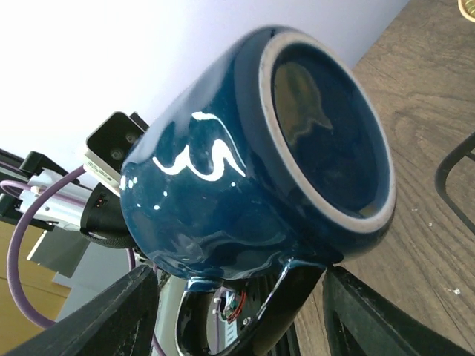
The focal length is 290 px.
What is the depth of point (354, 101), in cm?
10.8
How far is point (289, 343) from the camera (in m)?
0.38
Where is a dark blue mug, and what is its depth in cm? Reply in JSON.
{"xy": [261, 176], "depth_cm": 7.2}
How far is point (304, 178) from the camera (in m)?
0.07
